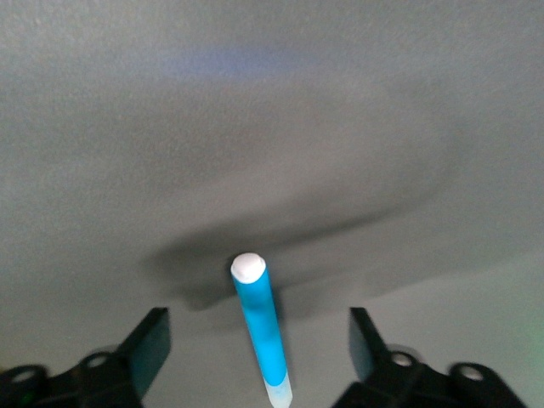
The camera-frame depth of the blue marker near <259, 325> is 0.158 meters.
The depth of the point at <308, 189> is 0.131 meters.
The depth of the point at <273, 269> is 0.156 meters.
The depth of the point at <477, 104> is 0.117 meters.
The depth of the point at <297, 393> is 0.233 meters.
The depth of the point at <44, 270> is 0.143 meters.
